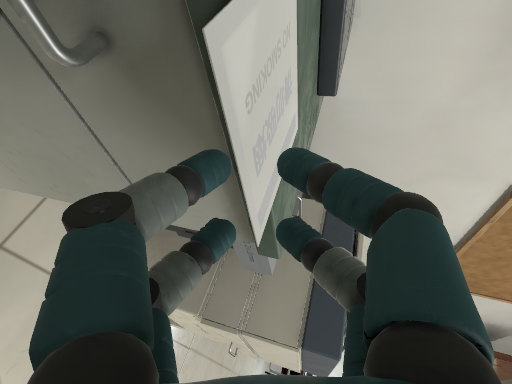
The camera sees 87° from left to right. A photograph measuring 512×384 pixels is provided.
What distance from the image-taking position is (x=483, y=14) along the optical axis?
0.578m

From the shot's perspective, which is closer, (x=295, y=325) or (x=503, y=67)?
(x=503, y=67)

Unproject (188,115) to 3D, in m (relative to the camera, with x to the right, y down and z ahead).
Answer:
(-0.051, -0.058, 0.204)

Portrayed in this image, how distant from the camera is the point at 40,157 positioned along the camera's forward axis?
33.7 cm

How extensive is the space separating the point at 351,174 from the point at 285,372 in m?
10.749

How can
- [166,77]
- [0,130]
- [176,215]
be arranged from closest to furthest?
[176,215] < [166,77] < [0,130]

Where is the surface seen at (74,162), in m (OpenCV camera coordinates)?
(-0.215, -0.035, 0.320)

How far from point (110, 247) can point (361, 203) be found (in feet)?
0.224

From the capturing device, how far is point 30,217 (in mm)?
804

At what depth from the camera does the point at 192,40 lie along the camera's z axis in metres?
0.156

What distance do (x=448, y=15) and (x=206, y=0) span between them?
71.7 centimetres

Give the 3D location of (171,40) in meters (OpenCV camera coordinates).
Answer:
(-0.050, -0.090, 0.160)

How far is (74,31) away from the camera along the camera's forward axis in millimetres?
176

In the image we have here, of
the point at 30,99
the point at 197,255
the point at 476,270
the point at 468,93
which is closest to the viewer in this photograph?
the point at 197,255

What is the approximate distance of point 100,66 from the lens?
19.2cm

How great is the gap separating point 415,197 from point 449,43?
0.777 m

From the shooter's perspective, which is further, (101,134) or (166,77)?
(101,134)

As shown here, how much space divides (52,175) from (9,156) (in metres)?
0.059

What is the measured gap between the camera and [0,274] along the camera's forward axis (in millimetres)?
752

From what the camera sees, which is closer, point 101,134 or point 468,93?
point 101,134

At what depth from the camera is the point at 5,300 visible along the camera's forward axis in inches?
30.47

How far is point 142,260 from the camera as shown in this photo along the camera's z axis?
2.54 inches

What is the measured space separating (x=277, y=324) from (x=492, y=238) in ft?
3.047
